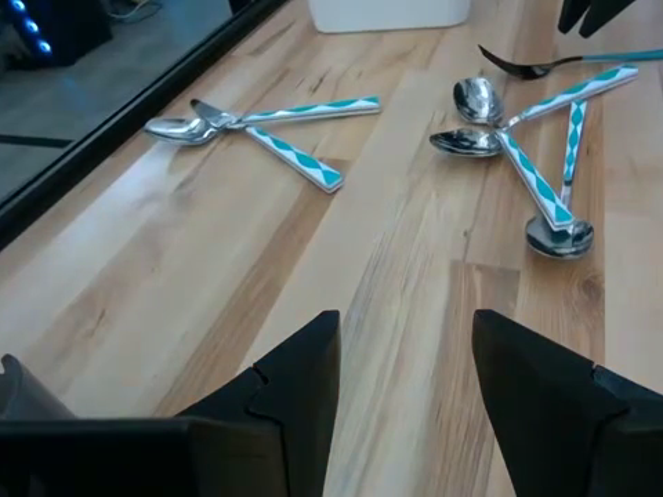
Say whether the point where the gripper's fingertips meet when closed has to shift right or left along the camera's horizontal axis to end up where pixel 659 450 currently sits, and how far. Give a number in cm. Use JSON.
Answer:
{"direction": "right", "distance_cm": 1.7}

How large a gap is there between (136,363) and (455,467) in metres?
0.176

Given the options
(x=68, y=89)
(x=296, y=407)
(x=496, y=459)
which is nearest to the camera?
(x=296, y=407)

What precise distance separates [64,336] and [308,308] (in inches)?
5.84

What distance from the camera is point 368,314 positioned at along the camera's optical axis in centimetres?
24.6

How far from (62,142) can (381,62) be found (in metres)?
2.236

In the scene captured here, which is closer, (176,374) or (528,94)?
(176,374)

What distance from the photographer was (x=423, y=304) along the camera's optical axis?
243mm

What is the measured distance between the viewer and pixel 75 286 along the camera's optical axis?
305mm

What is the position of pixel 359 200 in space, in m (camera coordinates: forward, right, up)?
(0.312, 0.020, 0.033)

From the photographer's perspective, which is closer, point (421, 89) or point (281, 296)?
point (281, 296)

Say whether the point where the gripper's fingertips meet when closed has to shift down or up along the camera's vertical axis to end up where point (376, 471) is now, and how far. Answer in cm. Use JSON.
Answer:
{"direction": "down", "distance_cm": 7.5}

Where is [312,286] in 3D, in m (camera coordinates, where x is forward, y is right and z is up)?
(0.267, -0.010, -0.022)

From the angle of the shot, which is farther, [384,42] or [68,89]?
[68,89]

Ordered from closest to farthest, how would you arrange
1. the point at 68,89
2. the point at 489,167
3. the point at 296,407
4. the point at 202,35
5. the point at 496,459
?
the point at 296,407, the point at 496,459, the point at 489,167, the point at 68,89, the point at 202,35

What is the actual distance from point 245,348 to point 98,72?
304.2 centimetres

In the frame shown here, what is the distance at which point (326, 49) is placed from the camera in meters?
0.497

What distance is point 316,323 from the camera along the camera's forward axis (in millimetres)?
98

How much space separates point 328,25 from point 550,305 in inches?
16.76

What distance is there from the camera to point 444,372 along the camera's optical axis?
0.213 meters

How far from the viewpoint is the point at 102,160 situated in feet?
1.347

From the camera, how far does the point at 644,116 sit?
1.048ft

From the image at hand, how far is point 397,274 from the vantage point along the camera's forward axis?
0.261 m

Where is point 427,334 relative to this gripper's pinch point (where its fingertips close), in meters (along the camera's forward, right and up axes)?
(0.121, 0.031, -0.025)

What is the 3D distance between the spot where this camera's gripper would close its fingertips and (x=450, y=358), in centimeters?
12.2

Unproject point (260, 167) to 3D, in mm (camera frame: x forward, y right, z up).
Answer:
(362, -56, 64)

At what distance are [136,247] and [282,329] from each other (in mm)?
138
